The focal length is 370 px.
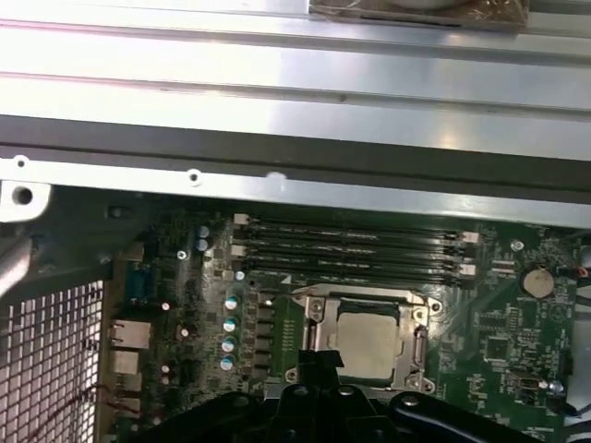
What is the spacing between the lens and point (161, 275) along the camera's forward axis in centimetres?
25.7

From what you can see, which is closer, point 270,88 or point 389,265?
point 389,265

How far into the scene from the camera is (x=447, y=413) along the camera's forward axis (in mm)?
102

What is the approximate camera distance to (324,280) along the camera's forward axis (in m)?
0.254

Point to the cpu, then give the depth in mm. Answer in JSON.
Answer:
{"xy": [368, 344], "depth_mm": 246}

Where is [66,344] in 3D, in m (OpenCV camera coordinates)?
(-0.118, 0.061, 0.187)

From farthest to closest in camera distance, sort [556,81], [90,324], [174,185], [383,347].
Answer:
[556,81]
[383,347]
[90,324]
[174,185]

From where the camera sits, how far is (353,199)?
0.103 m

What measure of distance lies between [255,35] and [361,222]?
0.164m

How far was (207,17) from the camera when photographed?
274 millimetres

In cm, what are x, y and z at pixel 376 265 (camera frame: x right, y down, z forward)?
(5.7, 2.6, 25.2)

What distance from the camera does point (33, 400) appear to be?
6.51 inches

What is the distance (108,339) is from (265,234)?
0.119 m

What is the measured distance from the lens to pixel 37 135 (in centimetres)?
10.3

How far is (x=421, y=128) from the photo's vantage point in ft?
0.914

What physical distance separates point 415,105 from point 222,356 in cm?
23.4

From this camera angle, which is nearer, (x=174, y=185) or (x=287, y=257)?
(x=174, y=185)

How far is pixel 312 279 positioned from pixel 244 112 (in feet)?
0.447
